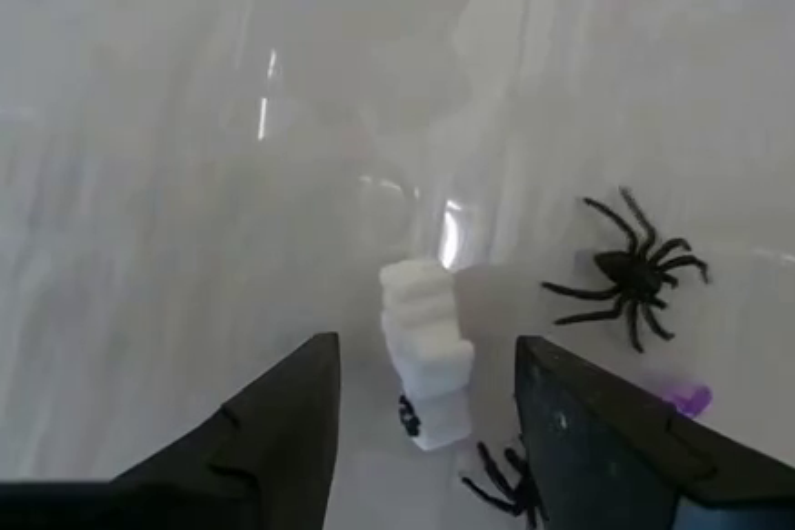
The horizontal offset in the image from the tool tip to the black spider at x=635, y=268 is 4.2 cm right.
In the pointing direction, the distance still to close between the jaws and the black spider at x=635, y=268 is 1.4 cm.
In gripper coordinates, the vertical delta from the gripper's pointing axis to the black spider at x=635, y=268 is 1.3 cm up.
